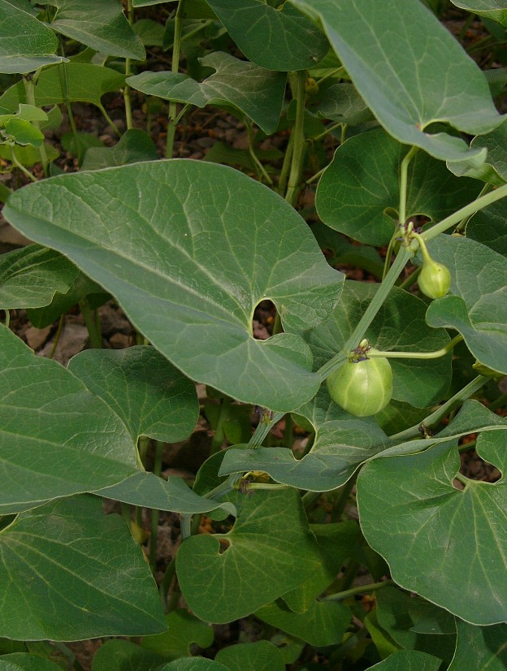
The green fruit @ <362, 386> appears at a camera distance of 36 cm.
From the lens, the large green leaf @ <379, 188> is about 44 cm away.
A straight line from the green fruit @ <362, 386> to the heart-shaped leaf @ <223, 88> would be 17 cm long.
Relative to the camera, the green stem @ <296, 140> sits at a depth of 50 cm.
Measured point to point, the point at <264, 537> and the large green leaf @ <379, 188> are 15 cm apart.
